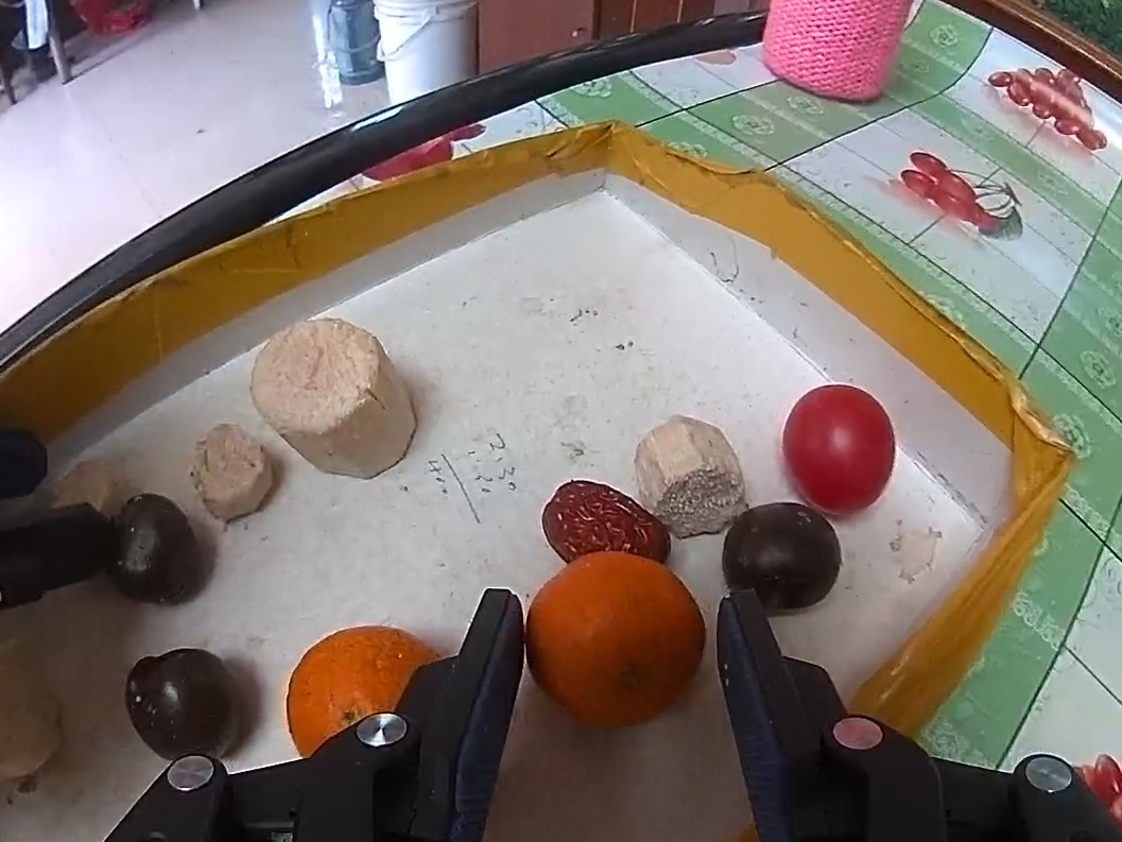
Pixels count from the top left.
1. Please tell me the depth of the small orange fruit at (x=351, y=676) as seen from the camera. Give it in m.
0.105 meters.
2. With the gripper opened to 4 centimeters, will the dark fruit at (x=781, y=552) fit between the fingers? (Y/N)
Y.
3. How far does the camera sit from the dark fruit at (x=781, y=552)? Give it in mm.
138 millimeters.
